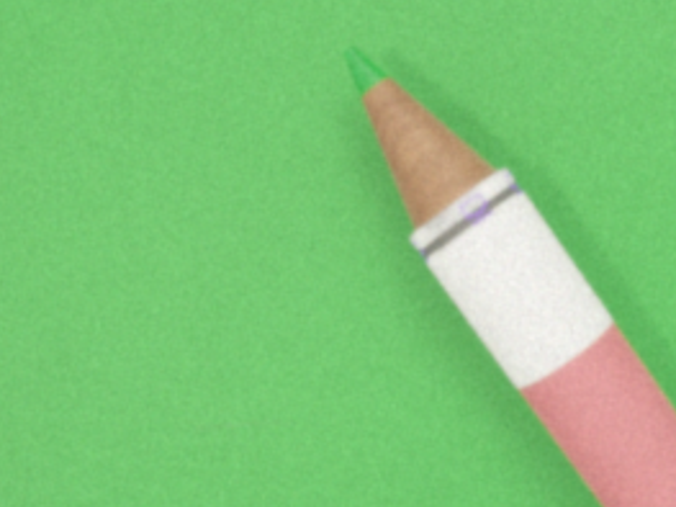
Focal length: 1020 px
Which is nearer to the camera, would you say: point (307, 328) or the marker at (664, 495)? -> The marker at (664, 495).
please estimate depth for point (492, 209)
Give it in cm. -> Approximately 12.2 centimeters.
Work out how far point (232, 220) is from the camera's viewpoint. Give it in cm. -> Approximately 14.2 centimeters.
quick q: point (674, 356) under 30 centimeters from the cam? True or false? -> True.
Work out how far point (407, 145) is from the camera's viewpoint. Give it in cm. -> Approximately 12.6 centimeters.
